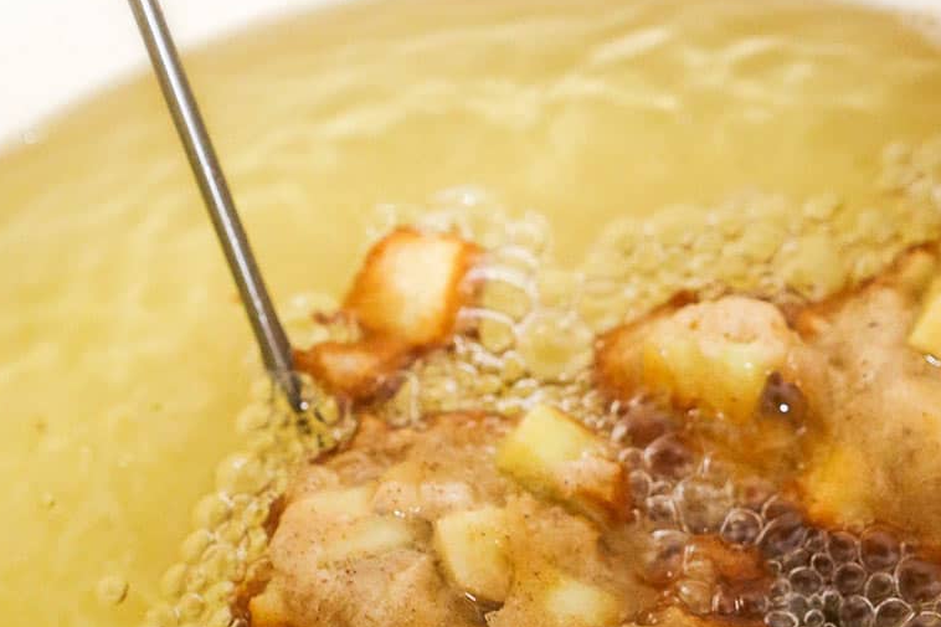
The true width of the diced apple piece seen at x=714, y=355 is 15 millimeters.
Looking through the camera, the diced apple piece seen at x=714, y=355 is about 456 millimeters away.
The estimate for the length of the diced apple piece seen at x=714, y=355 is 21 millimeters.
